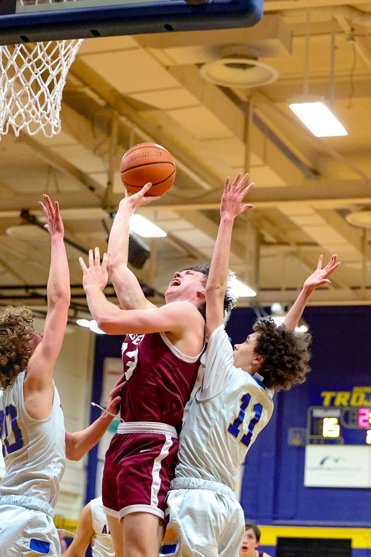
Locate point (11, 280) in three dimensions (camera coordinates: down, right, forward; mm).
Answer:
(47, -3635, 19484)

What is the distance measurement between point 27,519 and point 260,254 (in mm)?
14230

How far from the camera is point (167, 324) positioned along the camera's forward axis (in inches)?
162

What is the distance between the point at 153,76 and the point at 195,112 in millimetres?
1271

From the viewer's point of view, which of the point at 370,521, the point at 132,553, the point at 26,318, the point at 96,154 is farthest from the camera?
the point at 370,521

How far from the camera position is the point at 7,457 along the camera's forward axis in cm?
456

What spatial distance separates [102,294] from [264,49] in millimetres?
6492

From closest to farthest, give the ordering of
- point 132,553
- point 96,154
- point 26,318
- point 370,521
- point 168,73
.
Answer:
point 132,553 < point 26,318 < point 168,73 < point 96,154 < point 370,521

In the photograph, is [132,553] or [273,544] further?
[273,544]

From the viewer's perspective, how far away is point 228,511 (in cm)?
413

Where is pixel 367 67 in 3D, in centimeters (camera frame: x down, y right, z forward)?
(-268, 231, 1181)

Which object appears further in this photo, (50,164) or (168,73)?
(50,164)

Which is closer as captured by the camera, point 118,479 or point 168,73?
point 118,479

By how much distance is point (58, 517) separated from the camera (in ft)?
64.6

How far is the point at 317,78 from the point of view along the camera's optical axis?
40.2ft

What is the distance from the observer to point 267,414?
4.54 meters

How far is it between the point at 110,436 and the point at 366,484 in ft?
17.5

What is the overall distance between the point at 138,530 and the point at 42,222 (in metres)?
11.0

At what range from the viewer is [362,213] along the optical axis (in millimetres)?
12765

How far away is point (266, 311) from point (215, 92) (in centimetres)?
788

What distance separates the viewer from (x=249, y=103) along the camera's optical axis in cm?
1245

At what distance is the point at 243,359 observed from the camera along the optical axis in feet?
15.0

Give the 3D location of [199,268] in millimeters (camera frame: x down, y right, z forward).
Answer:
(-48, 68, 4679)
